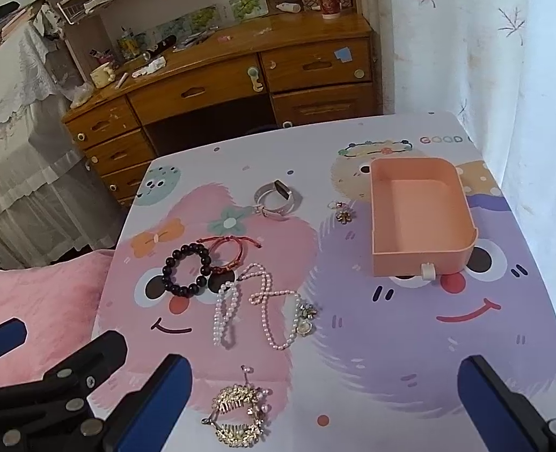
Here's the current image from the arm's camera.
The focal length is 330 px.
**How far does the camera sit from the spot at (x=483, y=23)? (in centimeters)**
33.9

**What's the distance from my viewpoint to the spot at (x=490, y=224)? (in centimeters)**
39.6

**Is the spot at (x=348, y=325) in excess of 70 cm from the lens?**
No.

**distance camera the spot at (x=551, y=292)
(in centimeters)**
30.2

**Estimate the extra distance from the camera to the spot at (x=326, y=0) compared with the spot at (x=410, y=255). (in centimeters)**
58.3

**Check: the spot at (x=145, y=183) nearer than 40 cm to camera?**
No.

